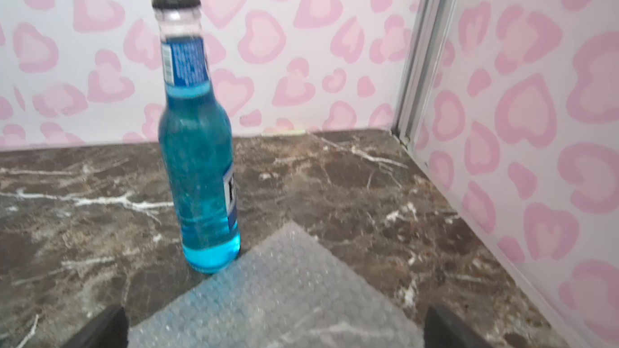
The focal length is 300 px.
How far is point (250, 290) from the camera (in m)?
0.263
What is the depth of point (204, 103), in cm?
20.7
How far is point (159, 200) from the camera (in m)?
0.355
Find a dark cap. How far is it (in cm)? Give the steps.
Location: (176, 0)
Edges: (151, 2), (199, 0)
Apparent size = sqrt((199 - 151)^2 + (2 - 0)^2) = 48 px
True size ≈ 2.7 cm
Depth = focal length * true size / apparent size = 300 * 2.7 / 48 = 16.9 cm
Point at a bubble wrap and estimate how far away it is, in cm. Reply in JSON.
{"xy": [284, 340], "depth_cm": 23.3}
